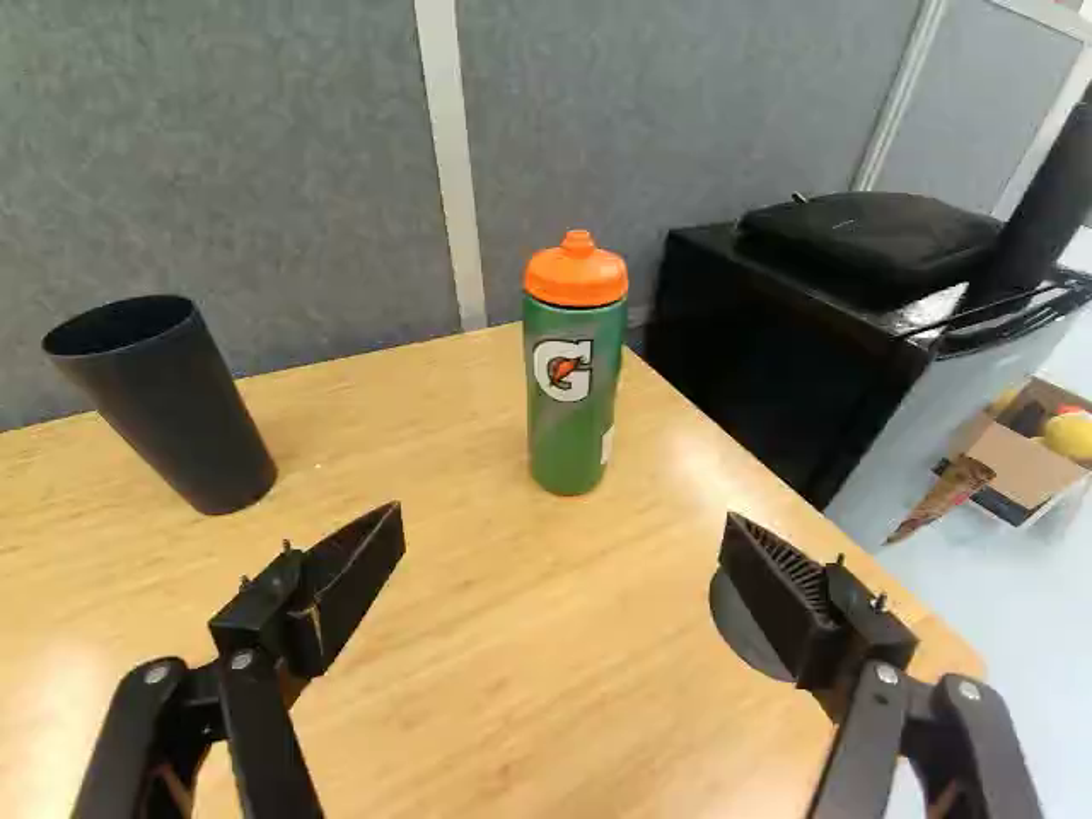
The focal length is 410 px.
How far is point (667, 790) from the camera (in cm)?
21.9
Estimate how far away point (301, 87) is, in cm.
39.5
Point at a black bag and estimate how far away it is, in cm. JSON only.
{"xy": [871, 238], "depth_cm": 52.4}
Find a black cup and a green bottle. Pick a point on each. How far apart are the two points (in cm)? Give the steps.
Black cup: pixel (168, 412), depth ≈ 27.4 cm
Green bottle: pixel (570, 406), depth ≈ 30.7 cm
Offset in the image plane ≈ 27.8 cm
Depth offset = 30.7 - 27.4 = 3.3 cm
Distance = √(offset in the image plane² + depth offset²) = √(27.8² + 3.3²) = 28.0 cm
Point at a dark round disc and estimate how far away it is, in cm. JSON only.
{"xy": [732, 620], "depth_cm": 29.1}
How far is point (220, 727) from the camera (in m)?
0.101
